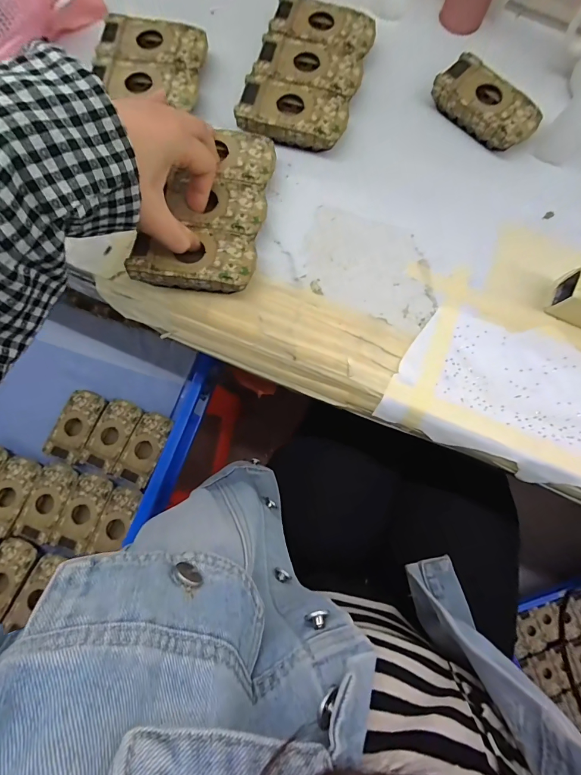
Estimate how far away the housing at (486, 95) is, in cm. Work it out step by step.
Edges: (442, 71), (527, 139)
Actual size ≈ 10.2 cm
Size in the image = √((527 − 442)² + (139 − 71)²) = 109 px
Focal length ≈ 360 px
Distance from the camera = focal length × actual size / size in the image = 360 × 10.2 / 109 = 33.7 cm
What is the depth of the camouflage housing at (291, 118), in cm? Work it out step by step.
Edges: (236, 104), (346, 129)
Actual size ≈ 10.3 cm
Size in the image = √((346 − 236)² + (129 − 104)²) = 113 px
Distance from the camera = focal length × actual size / size in the image = 360 × 10.3 / 113 = 32.8 cm
